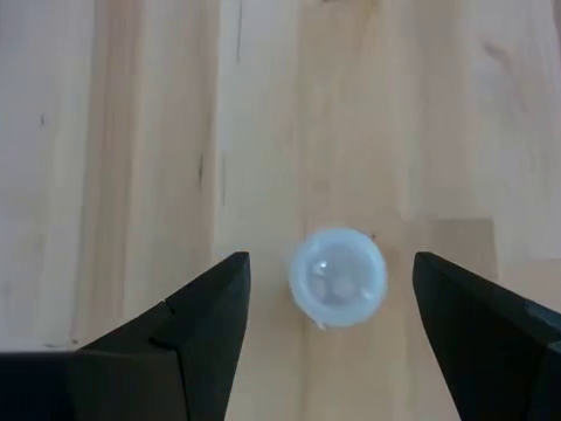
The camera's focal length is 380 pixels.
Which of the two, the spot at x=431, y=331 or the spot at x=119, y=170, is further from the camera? The spot at x=119, y=170.
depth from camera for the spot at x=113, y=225 19.8 cm.
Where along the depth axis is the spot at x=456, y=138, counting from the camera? 18.1 cm.
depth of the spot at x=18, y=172 21.2 cm.
